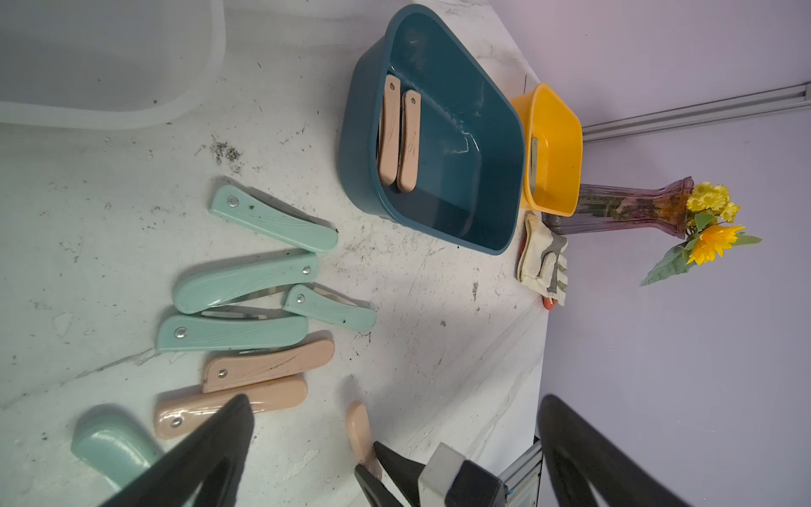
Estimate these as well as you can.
**Estimate how much forward motion is left before the fingertips draw even with the teal storage box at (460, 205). (Unit: m)**
0.305 m

**Does the teal storage box lie left or right of the jaws?**
right

